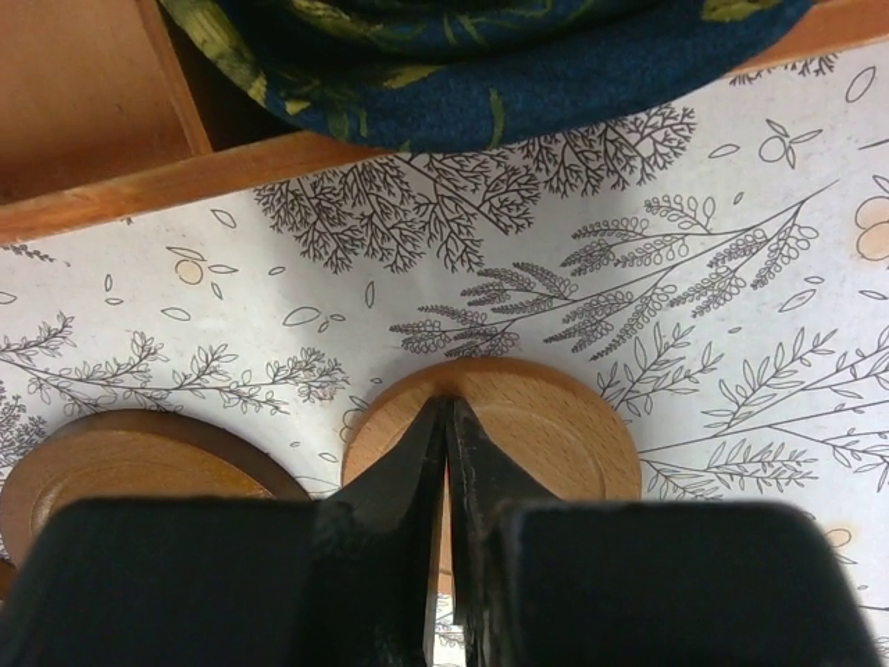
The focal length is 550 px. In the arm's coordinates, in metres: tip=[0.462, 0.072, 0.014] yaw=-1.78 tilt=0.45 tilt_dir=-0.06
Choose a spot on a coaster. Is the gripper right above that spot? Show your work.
Coaster: at (545, 417)
Where the gripper would land: (449, 393)
Gap right in the image: about 0.027 m
Gap up in the image: about -0.003 m
Image right, in the arm's axes = (cos(yaw), sin(yaw)) = (cos(-1.78), sin(-1.78)) = (-0.208, -0.978)
Image up, in the arm's axes = (-sin(yaw), cos(yaw)) = (0.978, -0.208)
Move = gap right * image right + gap up * image up = 0.027 * (-0.208, -0.978) + (-0.003) * (0.978, -0.208) = (-0.009, -0.026) m
New position = tip + move = (0.462, 0.072) + (-0.009, -0.026) = (0.453, 0.046) m
Length of the move = sqrt((-0.009)^2 + (-0.026)^2) = 0.028 m
Lined up (within 0.02 m)? 0.028 >= 0.02, so no
